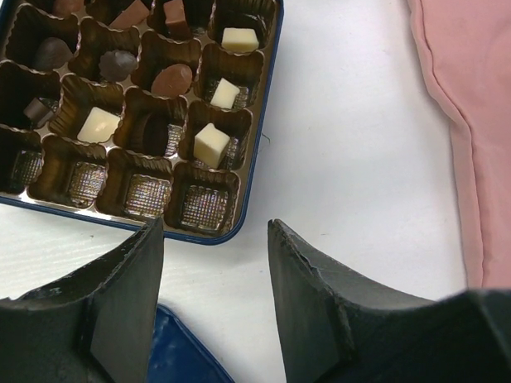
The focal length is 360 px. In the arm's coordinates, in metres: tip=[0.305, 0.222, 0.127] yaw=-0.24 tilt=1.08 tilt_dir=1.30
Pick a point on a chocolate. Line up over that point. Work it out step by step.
Chocolate: pixel (172, 81)
Going straight down, the gripper lands at: (209, 234)
Error right in the picture ≈ -0.027 m
Error up in the picture ≈ 0.115 m
Picture right, in the arm's axes = (cos(yaw), sin(yaw)) = (cos(-0.24), sin(-0.24)) = (0.971, -0.238)
Picture up, in the arm's axes = (-sin(yaw), cos(yaw)) = (0.238, 0.971)
Move = error right × picture right + error up × picture up = -0.027 × (0.971, -0.238) + 0.115 × (0.238, 0.971) = (0.001, 0.118) m
New position = tip + move = (0.305, 0.222) + (0.001, 0.118) = (0.306, 0.340) m
Distance to move = √(0.001² + 0.118²) = 0.118 m
Lined up before the move (within 0.02 m)? 0.118 ≥ 0.02, so no
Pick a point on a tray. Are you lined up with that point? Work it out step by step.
Tray: pixel (23, 165)
Going straight down, the gripper lands at: (209, 234)
Error right in the picture ≈ -0.137 m
Error up in the picture ≈ 0.053 m
Picture right, in the arm's axes = (cos(yaw), sin(yaw)) = (cos(-0.24), sin(-0.24)) = (0.971, -0.238)
Picture up, in the arm's axes = (-sin(yaw), cos(yaw)) = (0.238, 0.971)
Move = error right × picture right + error up × picture up = -0.137 × (0.971, -0.238) + 0.053 × (0.238, 0.971) = (-0.120, 0.084) m
New position = tip + move = (0.305, 0.222) + (-0.120, 0.084) = (0.185, 0.306) m
Distance to move = √((-0.120)² + 0.084²) = 0.146 m
Lined up (within 0.02 m)? 0.146 ≥ 0.02, so no
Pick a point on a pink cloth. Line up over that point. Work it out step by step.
Pink cloth: pixel (492, 31)
Going straight down, the gripper lands at: (209, 234)
Error right in the picture ≈ 0.219 m
Error up in the picture ≈ 0.159 m
Picture right, in the arm's axes = (cos(yaw), sin(yaw)) = (cos(-0.24), sin(-0.24)) = (0.971, -0.238)
Picture up, in the arm's axes = (-sin(yaw), cos(yaw)) = (0.238, 0.971)
Move = error right × picture right + error up × picture up = 0.219 × (0.971, -0.238) + 0.159 × (0.238, 0.971) = (0.250, 0.102) m
New position = tip + move = (0.305, 0.222) + (0.250, 0.102) = (0.555, 0.324) m
Distance to move = √(0.250² + 0.102²) = 0.270 m
Lined up before the move (within 0.02 m)? 0.270 ≥ 0.02, so no
